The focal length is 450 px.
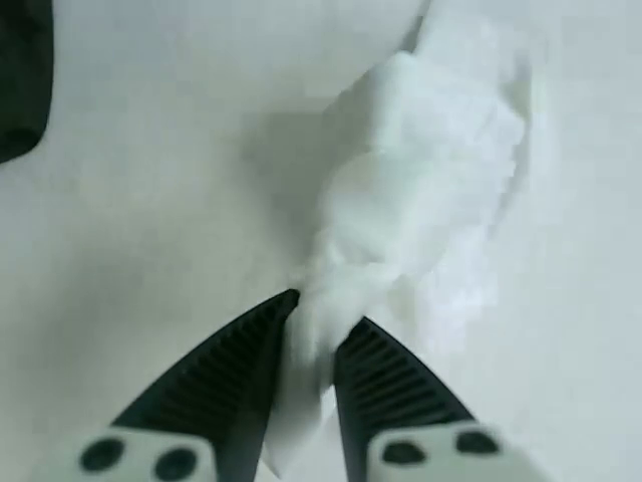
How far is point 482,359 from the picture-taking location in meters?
0.289

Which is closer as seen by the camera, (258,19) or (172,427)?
(172,427)

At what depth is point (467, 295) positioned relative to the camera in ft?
0.940

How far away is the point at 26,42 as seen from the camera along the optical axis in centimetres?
23.6

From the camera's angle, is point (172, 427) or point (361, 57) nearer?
point (172, 427)

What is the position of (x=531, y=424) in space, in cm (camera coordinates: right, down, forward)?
(12.9, 11.8, 29.3)

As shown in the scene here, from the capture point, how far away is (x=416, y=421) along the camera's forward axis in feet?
0.283

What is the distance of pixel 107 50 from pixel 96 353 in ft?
0.578

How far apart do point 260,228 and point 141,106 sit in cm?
9.8

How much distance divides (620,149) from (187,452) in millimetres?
318

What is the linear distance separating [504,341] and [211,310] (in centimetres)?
18.5

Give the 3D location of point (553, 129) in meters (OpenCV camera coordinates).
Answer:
(0.141, -0.071, 0.288)

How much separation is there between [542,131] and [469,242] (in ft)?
0.281

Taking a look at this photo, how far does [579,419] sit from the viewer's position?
0.973 feet

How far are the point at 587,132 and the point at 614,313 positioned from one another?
0.120m

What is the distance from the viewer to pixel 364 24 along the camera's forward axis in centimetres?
27.4

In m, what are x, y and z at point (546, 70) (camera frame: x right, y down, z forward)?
(0.135, -0.107, 0.286)

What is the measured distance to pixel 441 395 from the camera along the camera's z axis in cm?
9.2

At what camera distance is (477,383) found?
0.946ft

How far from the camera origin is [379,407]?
0.302ft

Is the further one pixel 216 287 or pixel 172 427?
pixel 216 287
